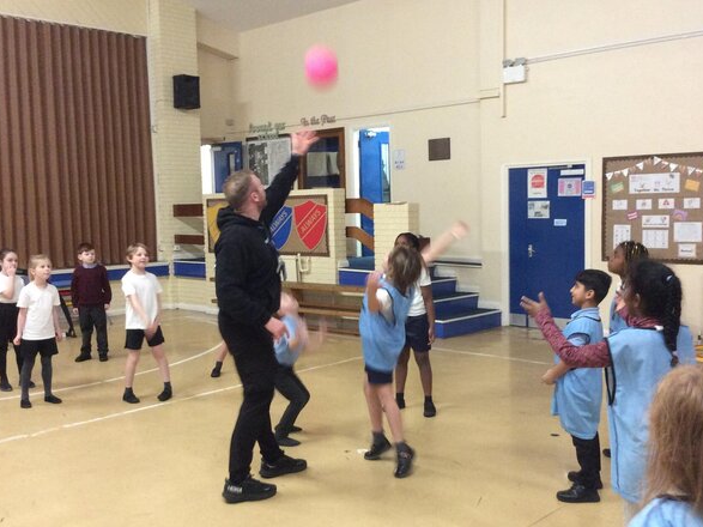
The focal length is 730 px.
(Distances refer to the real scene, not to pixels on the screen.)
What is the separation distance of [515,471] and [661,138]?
5294mm

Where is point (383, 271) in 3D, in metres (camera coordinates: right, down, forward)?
(0.20, 0.05, 4.40)

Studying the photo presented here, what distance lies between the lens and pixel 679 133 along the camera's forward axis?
8.07 metres

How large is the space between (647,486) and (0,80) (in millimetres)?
11193

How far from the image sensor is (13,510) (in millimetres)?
4014

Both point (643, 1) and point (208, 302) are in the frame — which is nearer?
point (643, 1)

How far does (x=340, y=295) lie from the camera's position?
10.0 meters

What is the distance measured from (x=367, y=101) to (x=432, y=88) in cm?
132

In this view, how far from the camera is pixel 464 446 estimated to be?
488cm

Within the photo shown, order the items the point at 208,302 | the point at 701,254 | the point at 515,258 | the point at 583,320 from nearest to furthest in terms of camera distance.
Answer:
the point at 583,320
the point at 701,254
the point at 515,258
the point at 208,302

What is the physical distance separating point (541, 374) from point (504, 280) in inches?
120

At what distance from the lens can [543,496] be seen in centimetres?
400

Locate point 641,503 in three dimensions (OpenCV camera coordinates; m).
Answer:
(0.60, 0.50, 1.50)

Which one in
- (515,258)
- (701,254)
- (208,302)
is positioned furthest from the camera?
(208,302)

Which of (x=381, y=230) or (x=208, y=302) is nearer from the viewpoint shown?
(x=381, y=230)

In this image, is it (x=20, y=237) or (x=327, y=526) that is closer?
(x=327, y=526)

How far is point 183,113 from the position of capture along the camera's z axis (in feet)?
41.1

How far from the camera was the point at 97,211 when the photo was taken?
1166 cm

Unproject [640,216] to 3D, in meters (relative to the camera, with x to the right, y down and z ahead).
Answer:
(3.37, -0.55, 8.45)

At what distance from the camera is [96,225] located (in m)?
11.7

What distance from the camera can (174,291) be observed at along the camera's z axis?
1261 cm

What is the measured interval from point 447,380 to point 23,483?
3.72 metres

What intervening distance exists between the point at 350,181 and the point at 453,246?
7.80 feet
